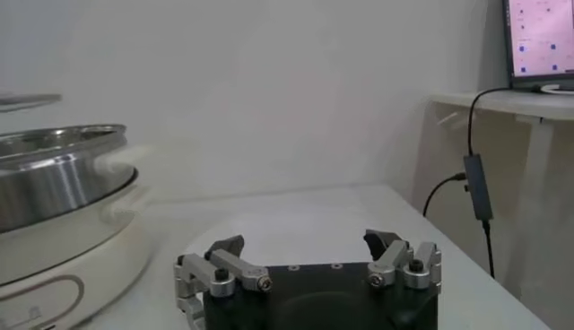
Input: need distance the surface at <544, 185> to the steamer at <53, 176>
Answer in cm.
Output: 82.6
Input: Okay, the surface at <27, 307> versus the surface at <291, 117>: which one's closer to the camera?
Output: surface at <27, 307>
Input: So how much further back is the surface at <447, 92> than the surface at <75, 182>, then? Answer in cm.
Output: 38.7
